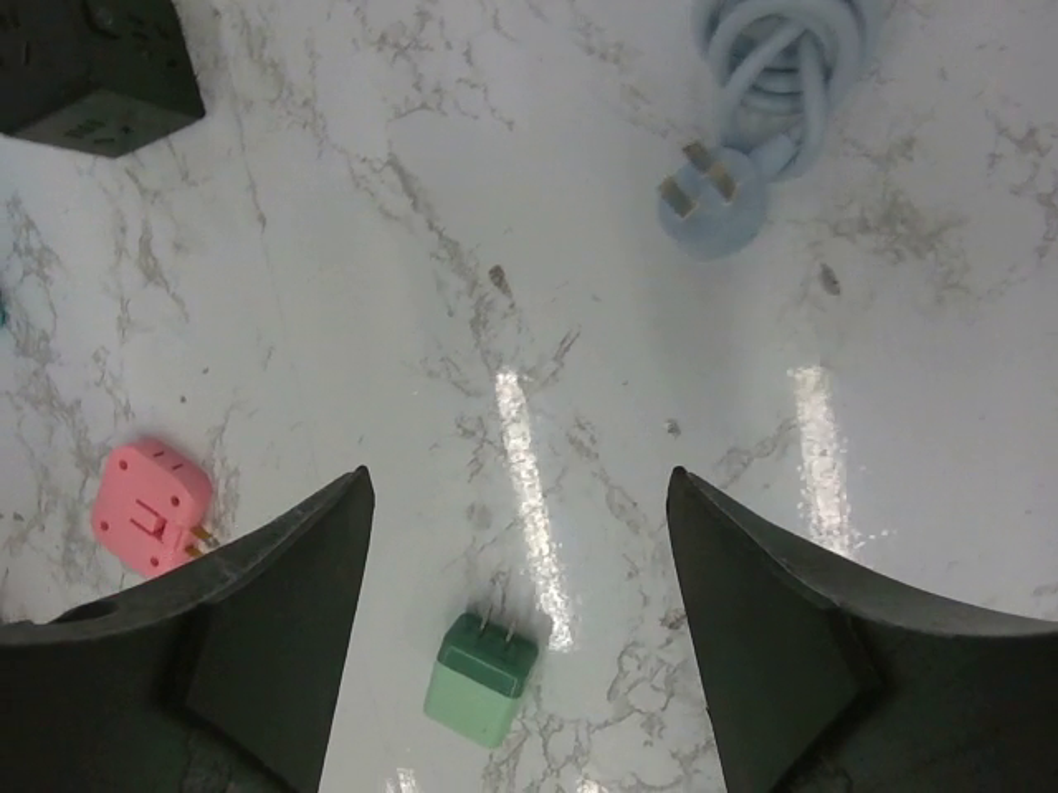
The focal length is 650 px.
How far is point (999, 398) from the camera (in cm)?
22.7
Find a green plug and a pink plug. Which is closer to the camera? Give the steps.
Green plug: pixel (483, 668), depth ≈ 27.8 cm
Pink plug: pixel (152, 503), depth ≈ 33.1 cm
Depths: 27.8 < 33.1
Answer: green plug
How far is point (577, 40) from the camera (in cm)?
24.9
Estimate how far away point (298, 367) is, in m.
0.310
